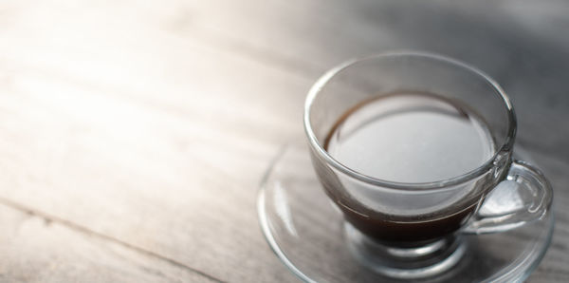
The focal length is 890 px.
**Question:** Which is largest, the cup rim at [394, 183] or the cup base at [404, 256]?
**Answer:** Measured along its longest side, the larger of the cup rim at [394, 183] and the cup base at [404, 256] is the cup rim.

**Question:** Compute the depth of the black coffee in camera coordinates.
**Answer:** The camera is separated from the black coffee by 34.0 cm.

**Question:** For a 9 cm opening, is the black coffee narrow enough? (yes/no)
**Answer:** Yes

